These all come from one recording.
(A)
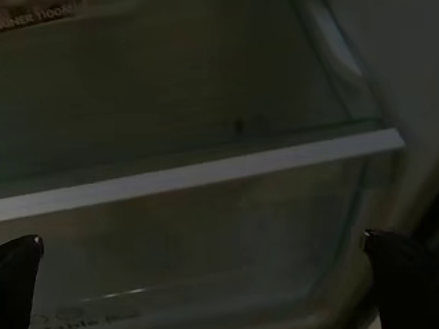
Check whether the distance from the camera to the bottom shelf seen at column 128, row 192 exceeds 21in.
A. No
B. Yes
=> A
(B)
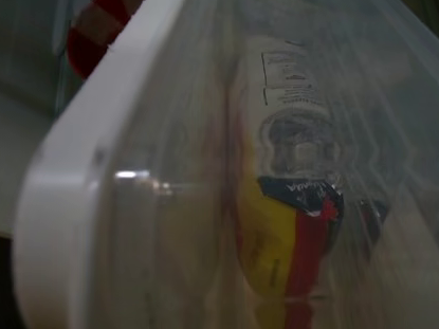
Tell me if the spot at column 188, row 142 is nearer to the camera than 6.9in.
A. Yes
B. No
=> A
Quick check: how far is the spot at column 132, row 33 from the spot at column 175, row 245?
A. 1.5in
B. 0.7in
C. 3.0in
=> A
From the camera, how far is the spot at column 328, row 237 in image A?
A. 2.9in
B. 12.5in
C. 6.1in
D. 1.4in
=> B
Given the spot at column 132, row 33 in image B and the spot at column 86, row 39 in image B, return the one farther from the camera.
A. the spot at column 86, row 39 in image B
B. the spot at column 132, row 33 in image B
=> A
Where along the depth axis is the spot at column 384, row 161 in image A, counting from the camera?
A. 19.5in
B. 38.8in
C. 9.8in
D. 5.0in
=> C
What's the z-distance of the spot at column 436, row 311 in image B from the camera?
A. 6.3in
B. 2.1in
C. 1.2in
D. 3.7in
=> D
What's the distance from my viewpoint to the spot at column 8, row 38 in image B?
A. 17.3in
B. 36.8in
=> A
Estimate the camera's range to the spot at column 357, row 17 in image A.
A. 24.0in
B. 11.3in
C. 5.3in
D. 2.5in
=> B
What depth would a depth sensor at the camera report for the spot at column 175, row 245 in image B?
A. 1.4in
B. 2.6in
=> B
